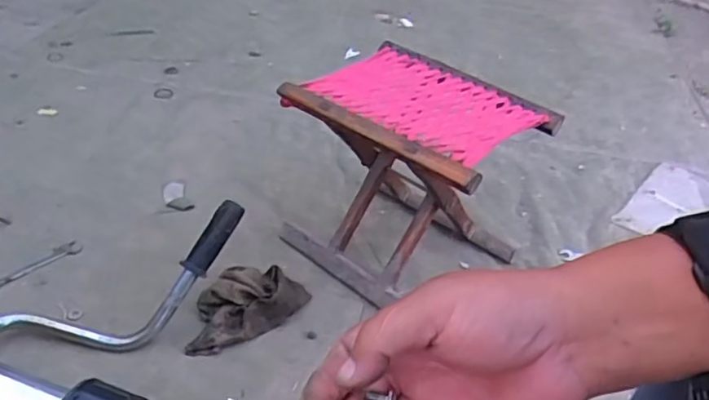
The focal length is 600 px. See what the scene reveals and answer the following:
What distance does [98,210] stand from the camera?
3.432ft

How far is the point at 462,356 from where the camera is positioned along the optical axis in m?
0.273

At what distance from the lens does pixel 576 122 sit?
55.21 inches

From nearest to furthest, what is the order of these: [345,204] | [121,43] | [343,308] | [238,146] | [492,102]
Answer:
[492,102]
[343,308]
[345,204]
[238,146]
[121,43]

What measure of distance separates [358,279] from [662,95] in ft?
3.244

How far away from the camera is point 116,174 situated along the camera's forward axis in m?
1.127

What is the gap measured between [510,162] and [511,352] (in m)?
1.018

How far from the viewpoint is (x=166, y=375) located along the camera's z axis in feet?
2.584

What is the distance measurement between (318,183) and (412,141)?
46.8cm

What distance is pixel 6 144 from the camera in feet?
3.948

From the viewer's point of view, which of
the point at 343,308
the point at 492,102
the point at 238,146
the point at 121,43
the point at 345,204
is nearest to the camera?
the point at 492,102

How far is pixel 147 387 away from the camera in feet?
2.532

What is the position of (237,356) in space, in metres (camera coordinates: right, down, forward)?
(-0.160, 0.213, 0.814)

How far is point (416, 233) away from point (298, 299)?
204 millimetres

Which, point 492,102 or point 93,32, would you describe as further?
point 93,32

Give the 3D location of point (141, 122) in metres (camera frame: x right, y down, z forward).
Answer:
(-0.455, -0.166, 1.272)

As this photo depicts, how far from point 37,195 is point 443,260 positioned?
2.376 ft

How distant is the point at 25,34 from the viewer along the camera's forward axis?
1.554 metres

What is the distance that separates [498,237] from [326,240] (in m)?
0.299

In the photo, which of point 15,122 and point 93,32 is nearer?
point 15,122

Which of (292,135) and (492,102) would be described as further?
(292,135)

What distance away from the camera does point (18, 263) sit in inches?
36.42

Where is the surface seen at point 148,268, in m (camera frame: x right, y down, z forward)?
(-0.328, 0.110, 0.949)
